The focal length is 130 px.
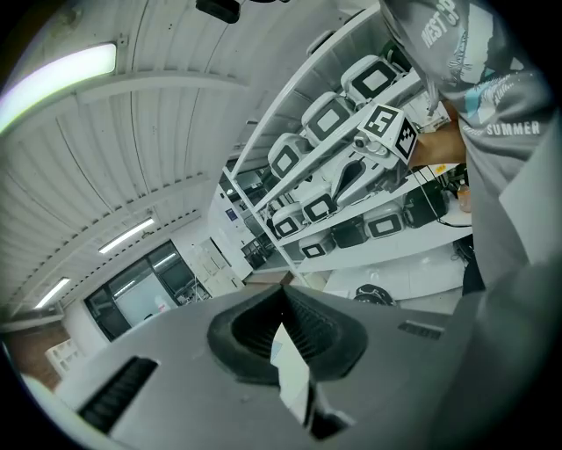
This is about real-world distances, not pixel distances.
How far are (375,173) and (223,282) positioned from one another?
3.992 m

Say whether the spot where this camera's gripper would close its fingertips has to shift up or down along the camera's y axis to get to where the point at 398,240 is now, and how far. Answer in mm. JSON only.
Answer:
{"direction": "down", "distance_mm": 73}

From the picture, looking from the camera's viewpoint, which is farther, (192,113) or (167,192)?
(167,192)

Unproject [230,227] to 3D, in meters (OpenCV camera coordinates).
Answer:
(-1.753, 0.157, 4.391)

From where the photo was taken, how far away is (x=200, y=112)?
123.5 centimetres

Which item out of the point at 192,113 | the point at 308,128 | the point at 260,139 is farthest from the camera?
the point at 192,113

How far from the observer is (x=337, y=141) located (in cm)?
61.4

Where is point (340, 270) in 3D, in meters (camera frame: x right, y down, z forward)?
(0.757, 0.615, 1.573)

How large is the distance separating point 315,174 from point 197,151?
1938 mm

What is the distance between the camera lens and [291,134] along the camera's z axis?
0.802 metres

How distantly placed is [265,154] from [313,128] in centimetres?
73.8

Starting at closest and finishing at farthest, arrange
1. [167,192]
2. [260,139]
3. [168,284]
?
[260,139]
[167,192]
[168,284]

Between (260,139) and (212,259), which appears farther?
(212,259)

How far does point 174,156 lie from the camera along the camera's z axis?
1574 mm

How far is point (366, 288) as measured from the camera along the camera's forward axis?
869 mm

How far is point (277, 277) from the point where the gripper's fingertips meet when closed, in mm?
2789

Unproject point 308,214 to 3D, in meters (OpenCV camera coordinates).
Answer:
(0.211, -0.060, 1.015)

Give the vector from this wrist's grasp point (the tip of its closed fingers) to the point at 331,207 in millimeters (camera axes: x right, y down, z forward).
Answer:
(341, -157, 779)

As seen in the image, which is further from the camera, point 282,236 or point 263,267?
point 263,267

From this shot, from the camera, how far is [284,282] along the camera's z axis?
8.048ft

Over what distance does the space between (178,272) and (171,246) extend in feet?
2.713

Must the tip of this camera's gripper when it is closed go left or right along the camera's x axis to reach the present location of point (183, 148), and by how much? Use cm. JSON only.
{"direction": "left", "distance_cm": 147.4}

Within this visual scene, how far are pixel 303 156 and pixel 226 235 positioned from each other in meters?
3.996

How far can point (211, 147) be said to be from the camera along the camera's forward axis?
196.4cm

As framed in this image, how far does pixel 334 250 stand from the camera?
1.220 meters

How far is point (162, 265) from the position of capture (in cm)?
298.9

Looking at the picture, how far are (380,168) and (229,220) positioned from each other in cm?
473.6
